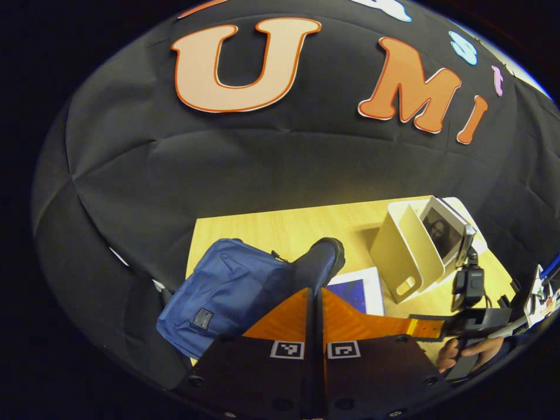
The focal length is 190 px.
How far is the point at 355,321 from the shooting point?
0.082m

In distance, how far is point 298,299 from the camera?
0.374 ft

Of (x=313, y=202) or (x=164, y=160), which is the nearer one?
(x=164, y=160)

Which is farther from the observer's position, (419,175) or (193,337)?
(419,175)

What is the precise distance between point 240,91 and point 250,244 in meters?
0.486

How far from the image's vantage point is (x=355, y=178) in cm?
60.4

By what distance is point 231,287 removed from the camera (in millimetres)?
345

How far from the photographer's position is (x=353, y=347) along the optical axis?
5.6 centimetres

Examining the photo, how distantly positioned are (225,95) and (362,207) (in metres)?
0.652

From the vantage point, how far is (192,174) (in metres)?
0.507

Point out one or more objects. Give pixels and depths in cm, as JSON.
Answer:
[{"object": "wooden table", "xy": [285, 231], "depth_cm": 61.7}, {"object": "blue schoolbag", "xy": [221, 286], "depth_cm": 34.5}, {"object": "white bookshelf", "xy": [405, 256], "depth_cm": 35.4}]

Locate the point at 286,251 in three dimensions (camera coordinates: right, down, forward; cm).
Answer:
(1.6, 14.3, 55.0)

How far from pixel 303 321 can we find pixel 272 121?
1.505 feet

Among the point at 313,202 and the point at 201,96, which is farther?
the point at 313,202

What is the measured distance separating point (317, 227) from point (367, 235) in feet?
0.587

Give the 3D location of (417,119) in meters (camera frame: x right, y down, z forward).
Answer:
(0.406, -0.329, 0.394)

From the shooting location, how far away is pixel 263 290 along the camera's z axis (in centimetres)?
34.4

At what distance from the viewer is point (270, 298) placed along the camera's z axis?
33.0 centimetres
